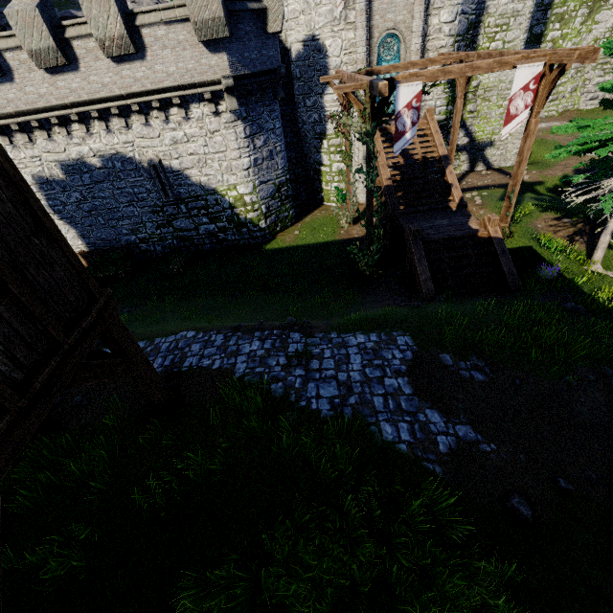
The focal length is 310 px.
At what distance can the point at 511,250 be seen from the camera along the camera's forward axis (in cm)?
1297

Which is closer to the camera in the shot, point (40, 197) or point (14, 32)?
point (14, 32)

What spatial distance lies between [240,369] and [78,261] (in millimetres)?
4017

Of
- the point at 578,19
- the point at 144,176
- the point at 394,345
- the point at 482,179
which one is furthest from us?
the point at 578,19

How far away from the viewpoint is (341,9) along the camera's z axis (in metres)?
15.6

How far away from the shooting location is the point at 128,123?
15.1 meters

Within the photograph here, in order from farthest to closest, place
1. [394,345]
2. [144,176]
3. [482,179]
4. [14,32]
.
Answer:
[482,179] > [144,176] > [14,32] > [394,345]

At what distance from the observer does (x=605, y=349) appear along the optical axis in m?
8.17

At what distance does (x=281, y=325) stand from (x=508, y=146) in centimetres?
2363

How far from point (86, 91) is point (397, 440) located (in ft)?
61.5

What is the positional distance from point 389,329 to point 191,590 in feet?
21.3

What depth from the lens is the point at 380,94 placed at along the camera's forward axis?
343 inches

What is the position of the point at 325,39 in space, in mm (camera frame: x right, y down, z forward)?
(1012, -14455, 16609)

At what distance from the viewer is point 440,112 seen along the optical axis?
744 inches

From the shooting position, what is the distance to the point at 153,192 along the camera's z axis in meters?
17.3

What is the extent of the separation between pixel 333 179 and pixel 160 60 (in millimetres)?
11593

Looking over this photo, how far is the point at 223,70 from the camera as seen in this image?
1366cm

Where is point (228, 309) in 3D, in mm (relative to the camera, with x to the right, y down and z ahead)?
(-3363, 144, 13203)

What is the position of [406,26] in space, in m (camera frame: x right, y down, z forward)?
(5.32, -14.88, 16.28)

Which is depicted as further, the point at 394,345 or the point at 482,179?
the point at 482,179

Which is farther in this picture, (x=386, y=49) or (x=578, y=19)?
(x=578, y=19)

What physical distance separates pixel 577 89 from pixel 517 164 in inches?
1053

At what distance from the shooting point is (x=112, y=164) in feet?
53.4
